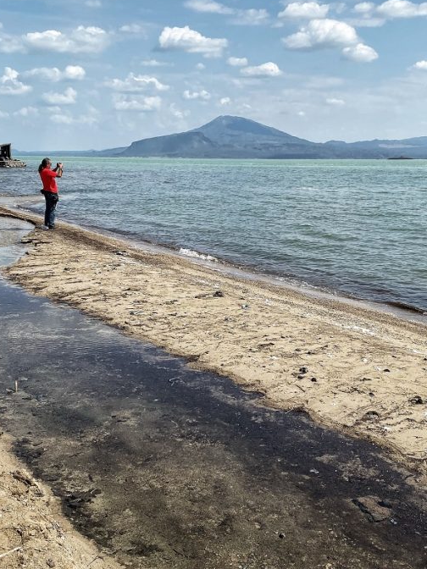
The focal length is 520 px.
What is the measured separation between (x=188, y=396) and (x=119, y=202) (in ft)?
114

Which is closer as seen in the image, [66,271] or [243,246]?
[66,271]

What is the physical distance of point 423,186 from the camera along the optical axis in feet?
210

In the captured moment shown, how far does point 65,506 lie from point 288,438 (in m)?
2.68

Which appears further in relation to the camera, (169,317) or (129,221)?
(129,221)

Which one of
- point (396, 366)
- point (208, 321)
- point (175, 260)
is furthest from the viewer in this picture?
point (175, 260)

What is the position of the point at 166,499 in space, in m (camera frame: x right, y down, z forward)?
(-0.45, 2.06, 4.98)

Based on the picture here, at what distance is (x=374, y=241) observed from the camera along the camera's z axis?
23522mm

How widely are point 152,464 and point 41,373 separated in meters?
3.11

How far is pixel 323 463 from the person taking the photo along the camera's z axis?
5.73 m

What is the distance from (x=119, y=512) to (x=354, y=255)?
57.8 feet

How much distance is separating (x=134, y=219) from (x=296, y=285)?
16.5 m

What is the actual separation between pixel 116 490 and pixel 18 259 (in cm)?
1263

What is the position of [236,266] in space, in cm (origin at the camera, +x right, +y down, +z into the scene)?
(86, -66, 1918)

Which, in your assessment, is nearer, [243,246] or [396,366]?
[396,366]

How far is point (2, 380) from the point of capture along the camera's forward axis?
7.66 metres

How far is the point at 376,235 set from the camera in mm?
25162

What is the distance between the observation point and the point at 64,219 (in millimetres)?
30049

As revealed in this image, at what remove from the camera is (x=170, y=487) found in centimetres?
517

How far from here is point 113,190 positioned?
53.5 metres

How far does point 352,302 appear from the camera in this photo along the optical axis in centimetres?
1460

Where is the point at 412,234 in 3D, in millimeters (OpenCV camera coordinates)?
(9674, -2408, 25407)

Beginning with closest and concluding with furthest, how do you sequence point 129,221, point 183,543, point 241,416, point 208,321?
point 183,543
point 241,416
point 208,321
point 129,221
